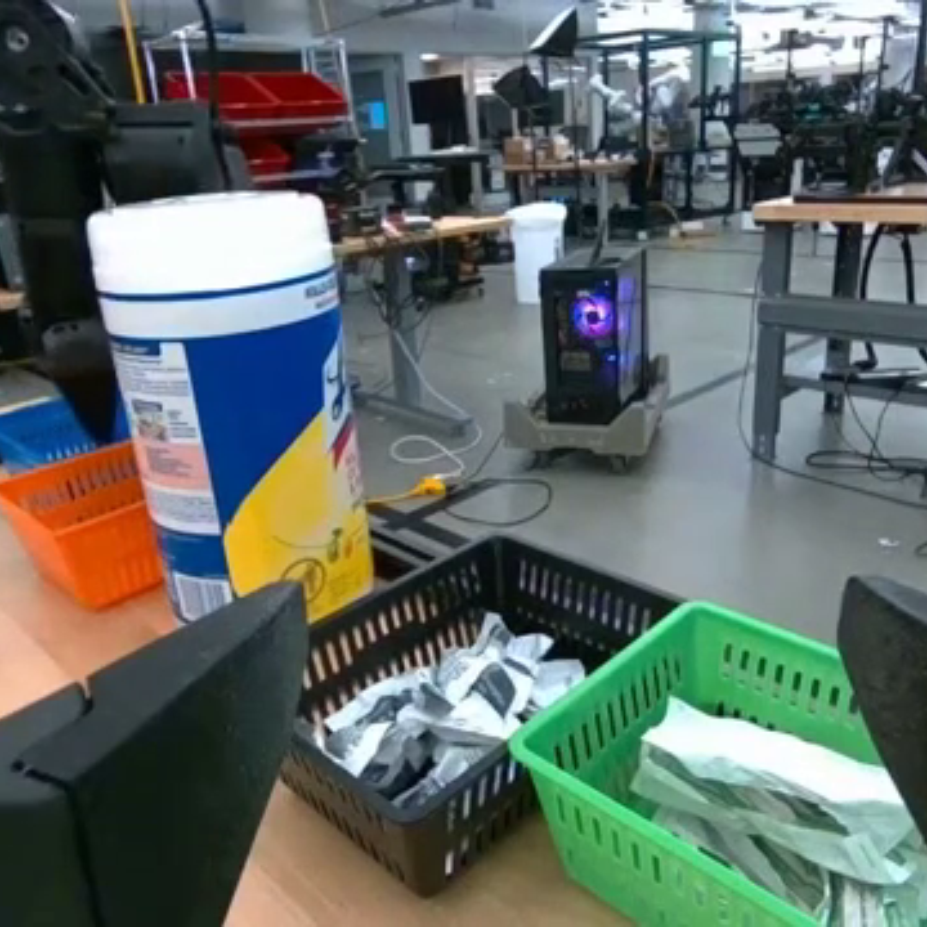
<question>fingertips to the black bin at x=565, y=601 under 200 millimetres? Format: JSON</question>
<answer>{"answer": false}</answer>
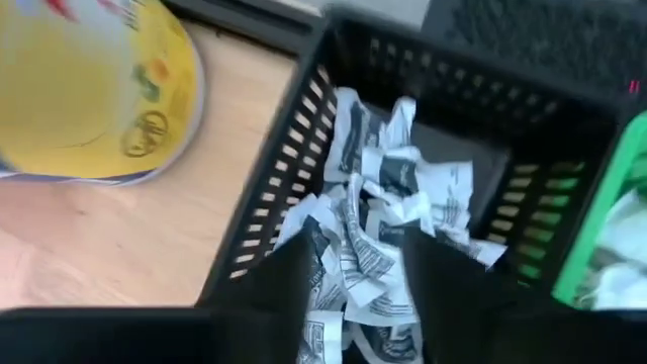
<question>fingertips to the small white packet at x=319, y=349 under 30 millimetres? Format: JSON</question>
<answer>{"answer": false}</answer>
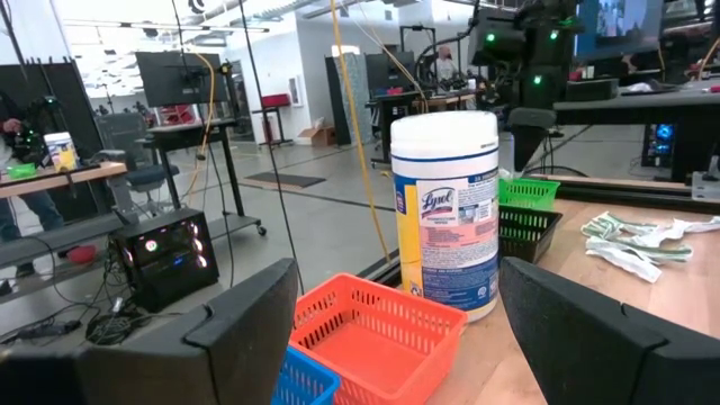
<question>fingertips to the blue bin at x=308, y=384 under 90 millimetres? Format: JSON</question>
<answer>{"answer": false}</answer>
